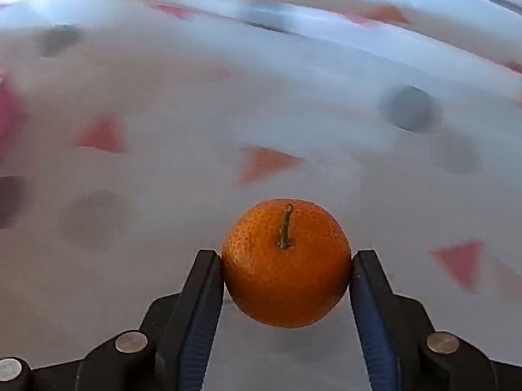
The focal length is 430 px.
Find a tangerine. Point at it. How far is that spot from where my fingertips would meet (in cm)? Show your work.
Where the fingertips would meet: at (288, 265), depth ≈ 12.9 cm
Tangerine: at (285, 253), depth ≈ 11.2 cm
Forward = object depth − fingertip depth = 11.2 − 12.9 = -1.7 cm
Right of the fingertips ≈ -0.1 cm
Down from the fingertips ≈ -0.8 cm
Total distance = √(forward² + right² + down²) = √((-1.7)² + (-0.1)² + (-0.8)²) = 1.9 cm
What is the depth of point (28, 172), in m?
0.186
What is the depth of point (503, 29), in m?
0.264
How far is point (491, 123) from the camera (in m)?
0.218
